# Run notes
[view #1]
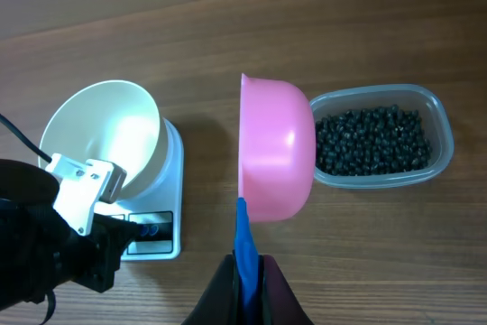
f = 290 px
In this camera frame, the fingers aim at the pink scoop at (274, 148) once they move up.
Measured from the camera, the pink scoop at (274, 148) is 11.1 cm away.
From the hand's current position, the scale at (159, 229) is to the left.
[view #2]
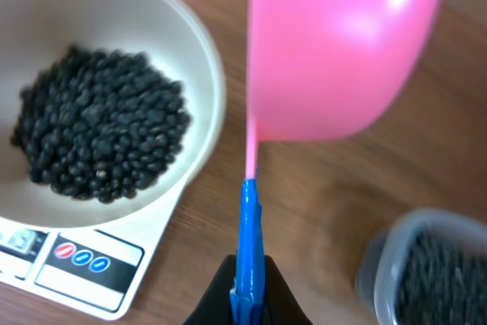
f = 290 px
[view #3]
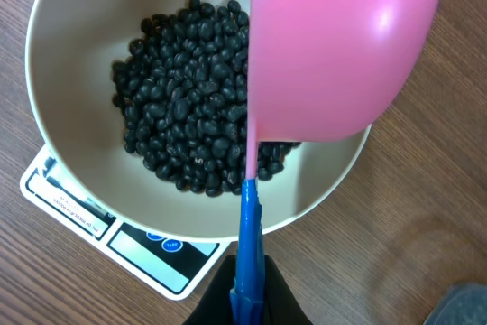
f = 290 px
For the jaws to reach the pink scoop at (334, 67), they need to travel 2.2 cm right, 6.2 cm up and 0.6 cm forward.
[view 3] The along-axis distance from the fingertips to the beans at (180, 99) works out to 10.3 cm.
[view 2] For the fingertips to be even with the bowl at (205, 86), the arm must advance 14.0 cm.
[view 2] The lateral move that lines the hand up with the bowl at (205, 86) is 3.2 cm left.
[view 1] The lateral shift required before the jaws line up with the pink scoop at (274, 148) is 0.9 cm right.
